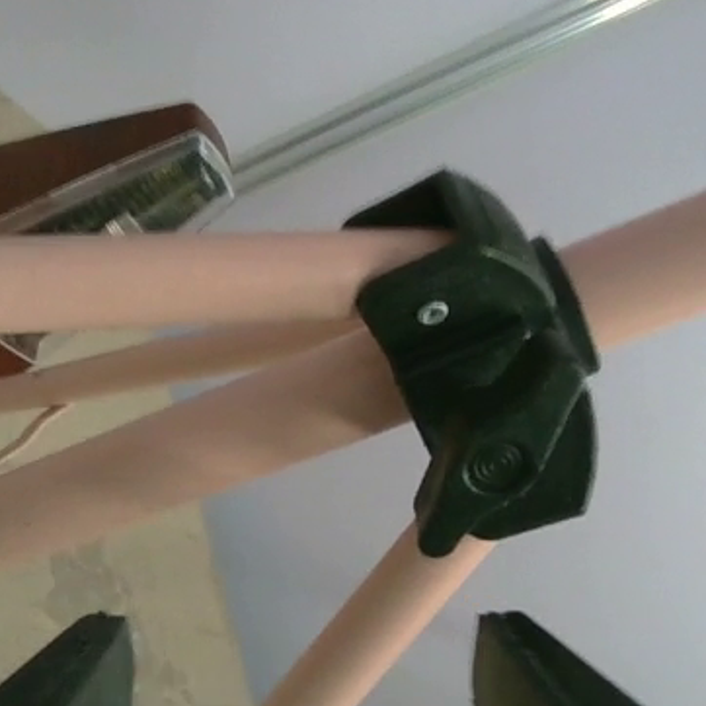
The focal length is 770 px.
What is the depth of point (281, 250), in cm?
10.4
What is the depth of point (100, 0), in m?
0.57
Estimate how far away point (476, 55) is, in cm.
73.8
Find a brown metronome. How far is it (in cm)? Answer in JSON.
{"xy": [147, 170], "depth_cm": 33.6}
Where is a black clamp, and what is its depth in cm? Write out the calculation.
Position in the image: (476, 324)
Edges: (436, 174), (529, 529)
Span in the image = √((529 − 436)² + (529 − 174)²) = 367 px
Actual span ≈ 5.5 cm
Depth = focal length × actual span ÷ span in the image = 770 × 5.5 ÷ 367 = 11.5 cm
